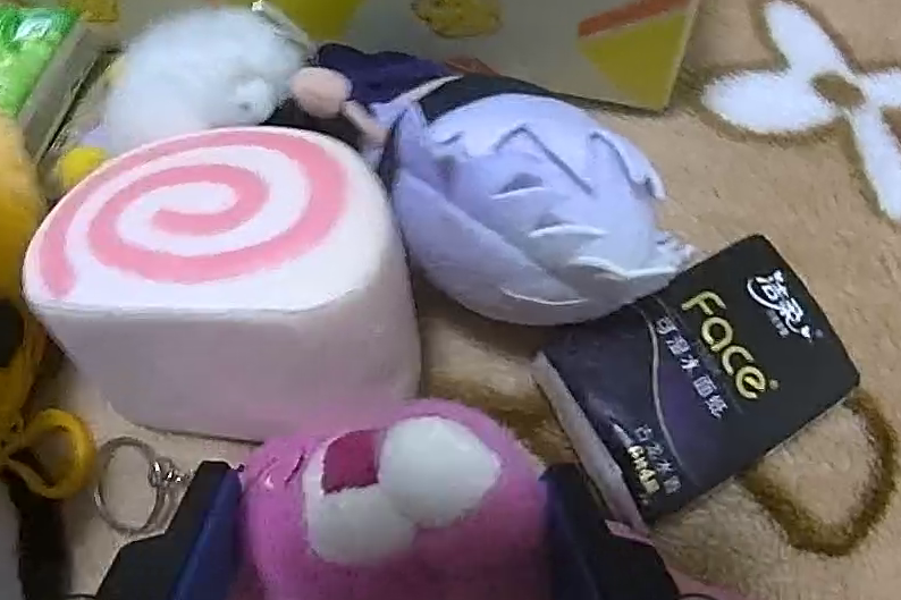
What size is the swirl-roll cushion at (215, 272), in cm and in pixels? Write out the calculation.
Real span ~ 6.9 cm
Endpoints: (193, 133), (242, 439)
Span in pixels = sqrt((242 - 193)**2 + (439 - 133)**2) = 310 px
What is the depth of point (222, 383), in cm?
13.8
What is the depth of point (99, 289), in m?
0.122
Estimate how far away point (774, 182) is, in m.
0.179
